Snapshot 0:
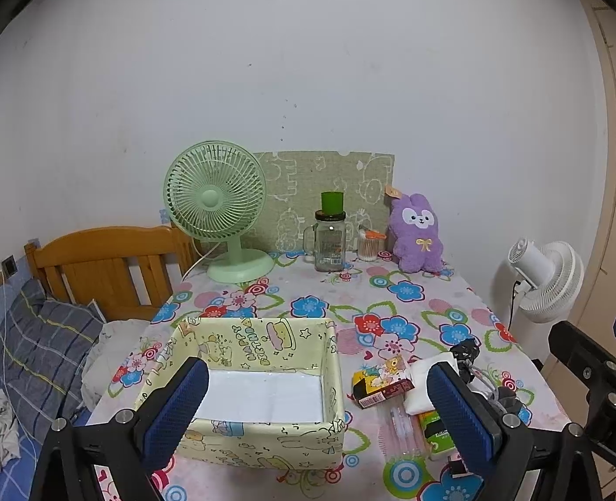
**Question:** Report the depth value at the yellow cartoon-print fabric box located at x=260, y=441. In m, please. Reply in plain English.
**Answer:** Roughly 0.18 m.

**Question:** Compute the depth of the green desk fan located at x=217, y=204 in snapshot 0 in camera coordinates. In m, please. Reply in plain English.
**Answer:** About 0.50 m from the camera.

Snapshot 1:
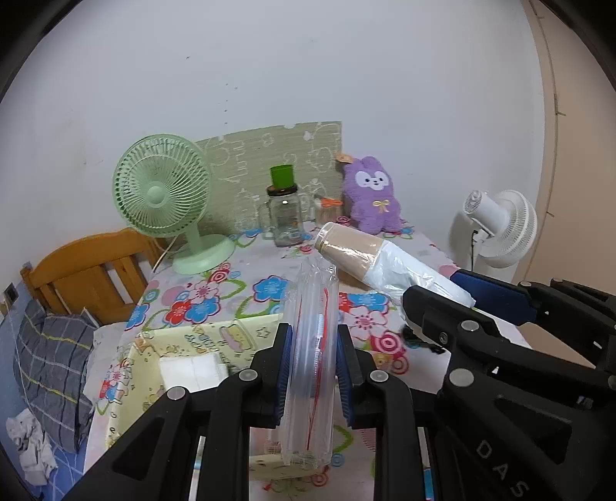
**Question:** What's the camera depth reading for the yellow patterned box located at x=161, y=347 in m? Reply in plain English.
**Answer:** 0.23 m or so.

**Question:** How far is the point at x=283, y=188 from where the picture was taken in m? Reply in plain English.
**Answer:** Roughly 0.50 m.

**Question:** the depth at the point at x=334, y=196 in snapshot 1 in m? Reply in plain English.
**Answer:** Somewhere near 0.66 m.

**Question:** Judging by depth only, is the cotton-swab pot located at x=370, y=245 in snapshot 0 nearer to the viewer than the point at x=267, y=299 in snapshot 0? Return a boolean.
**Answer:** false

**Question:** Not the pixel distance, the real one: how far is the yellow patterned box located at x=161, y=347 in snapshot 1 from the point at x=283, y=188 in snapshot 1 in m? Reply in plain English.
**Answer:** Approximately 0.40 m.

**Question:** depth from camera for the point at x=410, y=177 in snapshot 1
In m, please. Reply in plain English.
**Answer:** I'd estimate 0.66 m.

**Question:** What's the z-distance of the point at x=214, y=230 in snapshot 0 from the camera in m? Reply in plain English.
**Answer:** I'd say 0.53 m.

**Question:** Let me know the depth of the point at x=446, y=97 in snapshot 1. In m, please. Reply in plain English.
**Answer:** It's about 0.52 m away.

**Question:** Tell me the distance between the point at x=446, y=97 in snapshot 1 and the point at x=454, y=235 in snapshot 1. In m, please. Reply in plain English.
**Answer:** ~0.53 m

